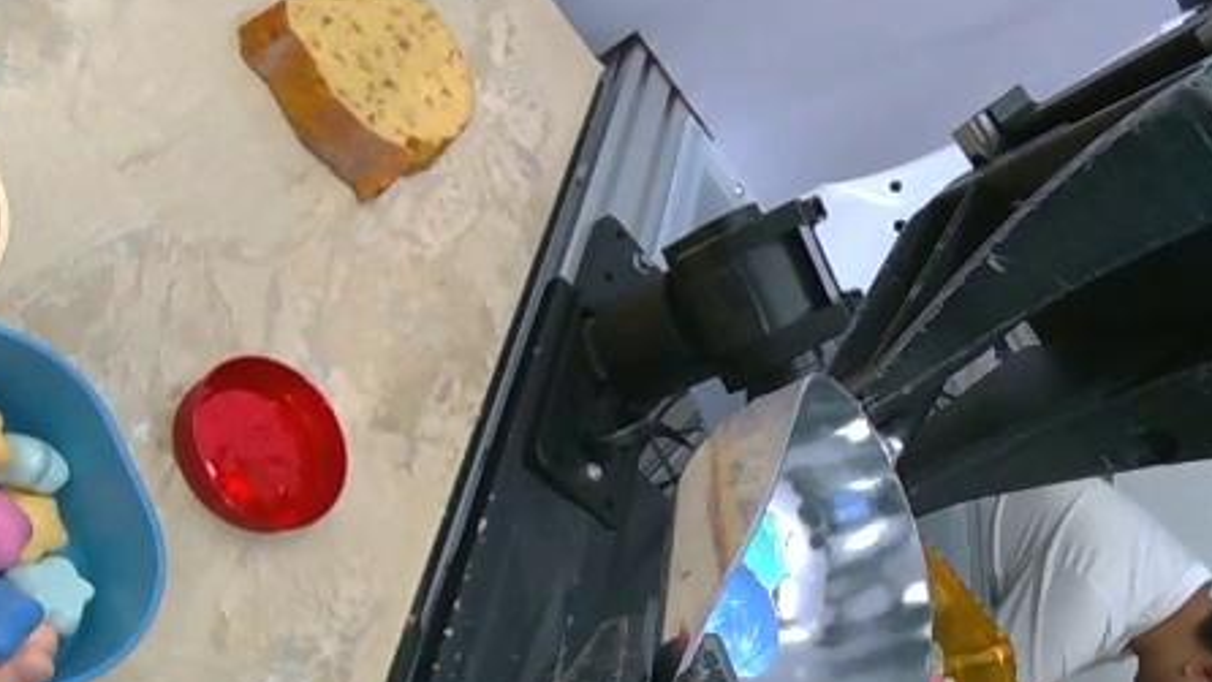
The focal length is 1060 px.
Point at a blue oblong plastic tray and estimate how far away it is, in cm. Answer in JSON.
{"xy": [17, 376], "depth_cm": 29.1}
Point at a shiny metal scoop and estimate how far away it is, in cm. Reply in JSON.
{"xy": [797, 474], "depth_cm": 17.1}
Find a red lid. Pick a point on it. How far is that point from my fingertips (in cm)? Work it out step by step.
Where the fingertips would meet: at (662, 643), depth ≈ 14.8 cm
Red lid: at (259, 446), depth ≈ 38.9 cm
Forward = object depth − fingertip depth = 38.9 − 14.8 = 24.1 cm
Right of the fingertips ≈ -16.2 cm
Down from the fingertips ≈ -3.2 cm
Distance = √(forward² + right² + down²) = √(24.1² + (-16.2)² + (-3.2)²) = 29.2 cm
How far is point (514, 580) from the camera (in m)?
0.48
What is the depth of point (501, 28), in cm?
61.9
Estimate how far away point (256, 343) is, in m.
0.40
